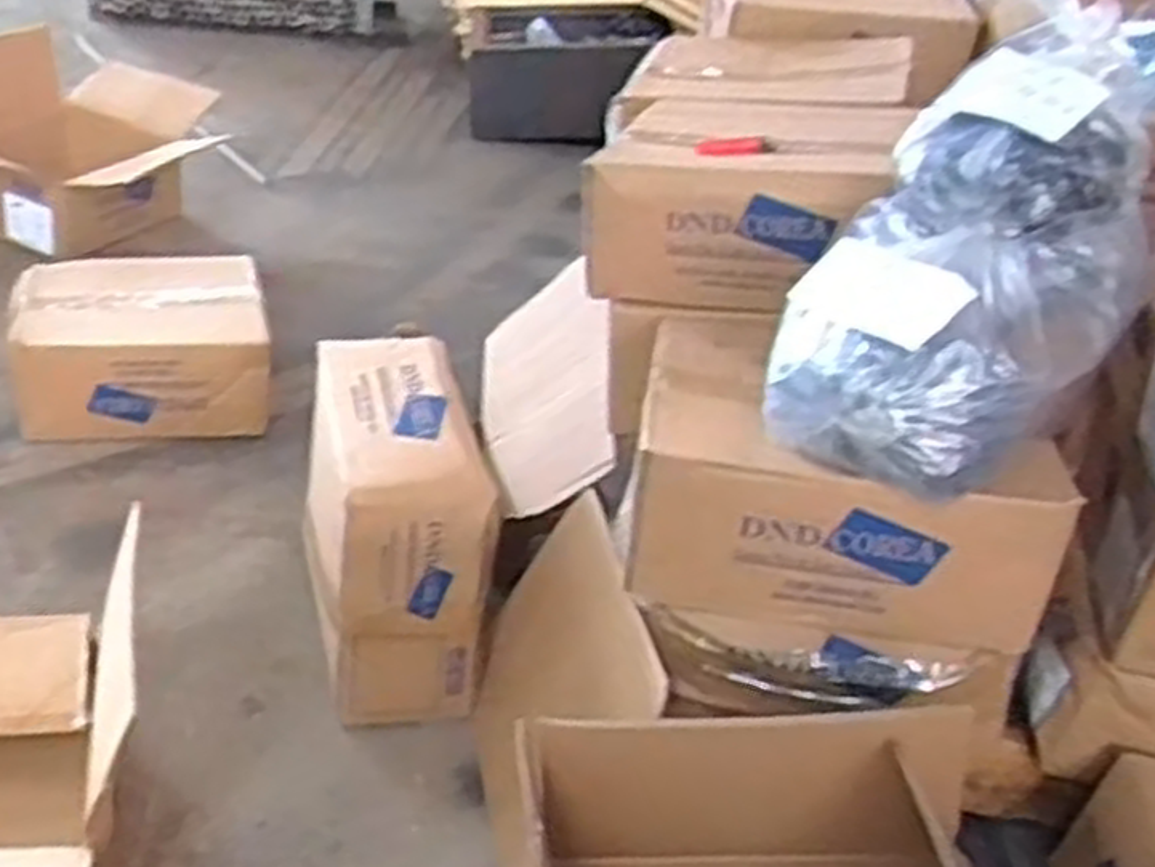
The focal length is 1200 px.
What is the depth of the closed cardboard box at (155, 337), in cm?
166.9
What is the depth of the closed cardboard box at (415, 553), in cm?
125.7
